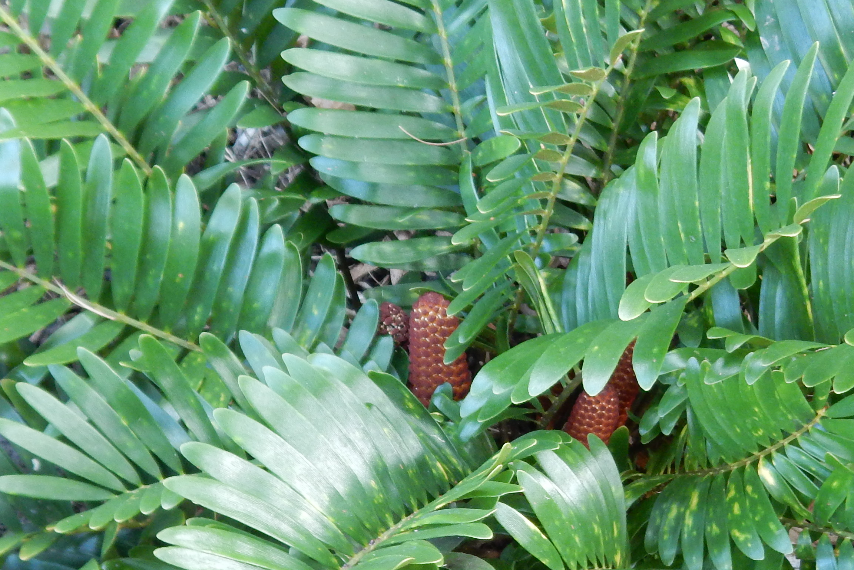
For this image, determine the depth of the reddish-brown cone near 432,350. Give it in centimeters. Answer: about 52 cm
